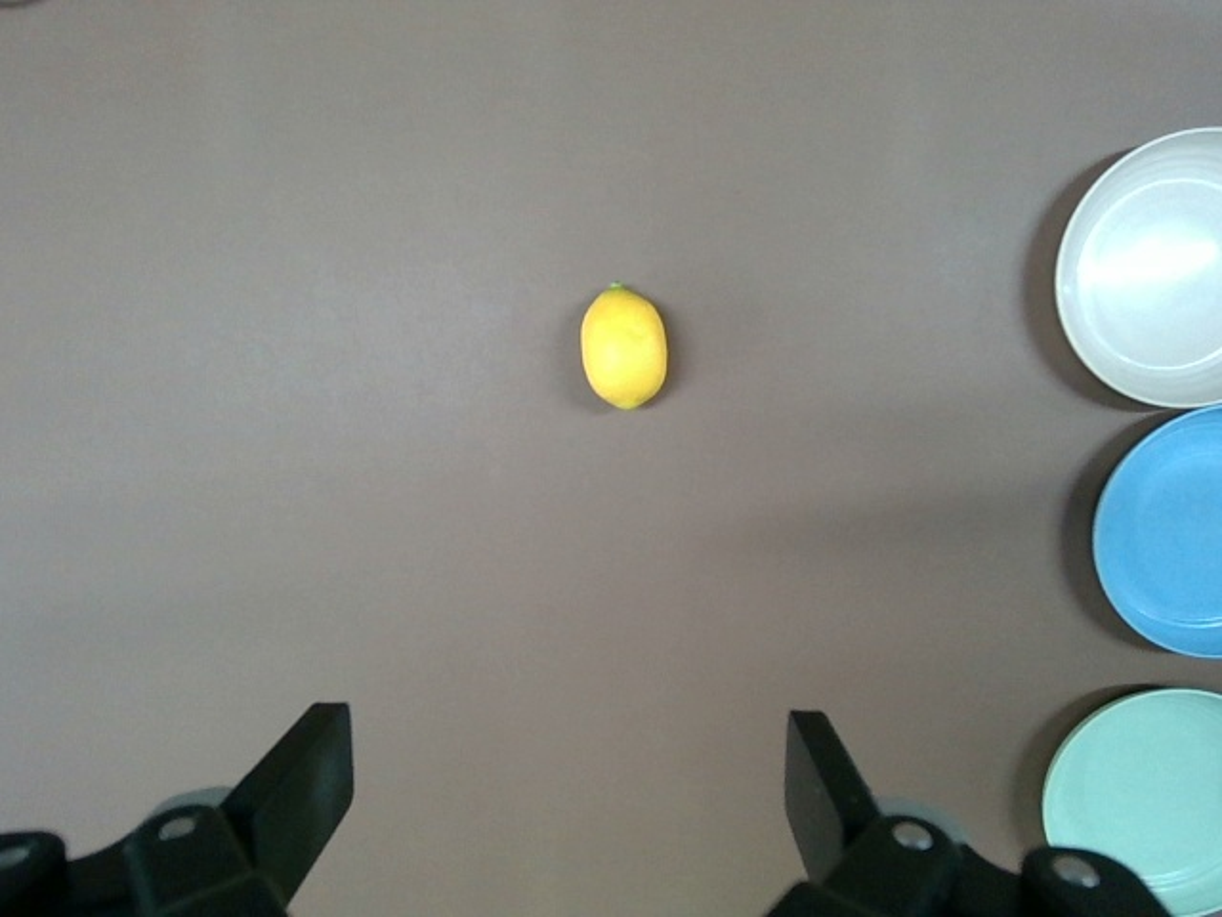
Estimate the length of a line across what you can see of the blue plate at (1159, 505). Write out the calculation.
True span ~ 16.9 cm
Edges: (1158, 428), (1158, 644)
Span in the image = 644 - 428 = 216 px
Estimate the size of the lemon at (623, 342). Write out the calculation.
True span ~ 9.2 cm
Edges: (617, 283), (630, 406)
Span in the image = sqrt((630 - 617)**2 + (406 - 283)**2) = 124 px
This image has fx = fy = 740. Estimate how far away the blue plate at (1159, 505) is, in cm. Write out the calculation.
Distance = focal length * true span / span in the image = 740 * 16.9 / 216 = 57.9 cm
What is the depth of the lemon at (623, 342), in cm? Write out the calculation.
Distance = focal length * true span / span in the image = 740 * 9.2 / 124 = 54.9 cm
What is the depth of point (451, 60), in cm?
55.6
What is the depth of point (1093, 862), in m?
0.096
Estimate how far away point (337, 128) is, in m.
0.566
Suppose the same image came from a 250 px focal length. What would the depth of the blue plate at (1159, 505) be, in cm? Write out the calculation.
Distance = focal length * true span / span in the image = 250 * 16.9 / 216 = 19.6 cm
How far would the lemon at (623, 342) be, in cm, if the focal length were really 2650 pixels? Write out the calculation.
Distance = focal length * true span / span in the image = 2650 * 9.2 / 124 = 196.6 cm
